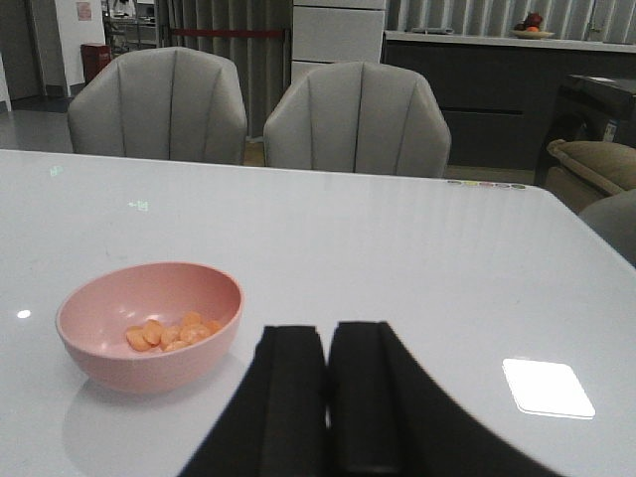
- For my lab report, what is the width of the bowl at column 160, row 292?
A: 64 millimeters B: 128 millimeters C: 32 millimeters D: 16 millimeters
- B
